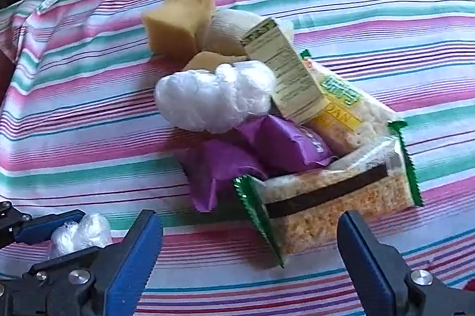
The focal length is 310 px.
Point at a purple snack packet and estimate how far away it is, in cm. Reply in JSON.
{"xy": [214, 163], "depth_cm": 19.4}
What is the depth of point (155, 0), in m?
0.37
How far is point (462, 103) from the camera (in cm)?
22.8
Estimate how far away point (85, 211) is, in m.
0.23
